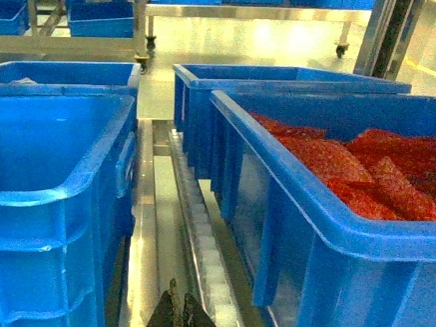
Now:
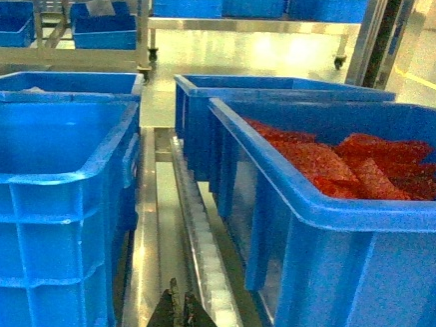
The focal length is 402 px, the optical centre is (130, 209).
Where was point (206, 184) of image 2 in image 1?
[207, 182]
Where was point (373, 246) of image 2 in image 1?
[416, 276]
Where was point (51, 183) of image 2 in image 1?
[25, 204]
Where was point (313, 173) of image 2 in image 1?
[326, 174]
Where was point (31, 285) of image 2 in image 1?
[6, 320]
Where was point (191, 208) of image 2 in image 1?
[191, 209]
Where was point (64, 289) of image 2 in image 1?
[46, 323]
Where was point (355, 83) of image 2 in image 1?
[365, 73]
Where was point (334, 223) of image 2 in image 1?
[368, 251]
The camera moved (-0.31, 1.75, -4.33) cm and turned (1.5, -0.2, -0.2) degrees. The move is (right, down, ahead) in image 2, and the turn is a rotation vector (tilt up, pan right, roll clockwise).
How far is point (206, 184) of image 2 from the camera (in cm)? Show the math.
Match in image 1: (207, 182)
Lens distortion: small
Without the rotation = (207, 182) rotated by (-1.5, 0.2, 0.2) degrees = (208, 193)
Disparity in y = 193 − 184 = 9 px, too small to triangulate
Depth ≈ 80.2 cm
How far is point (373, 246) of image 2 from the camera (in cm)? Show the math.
Match in image 1: (416, 276)
Lens distortion: small
Without the rotation = (416, 276) rotated by (-1.5, 0.2, 0.2) degrees = (419, 288)
Disparity in x = 419 − 373 = 46 px
Pixels from centre = 419 − 130 = 289 px
Depth = (focal length × move right − pixels from centre × move ahead) / disparity = (402 × (-0.31) − 289 × (-4.33)) / 46 = (-124.62 − (-1251.37)) / 46 = 1126.75 / 46 = 24.5 cm
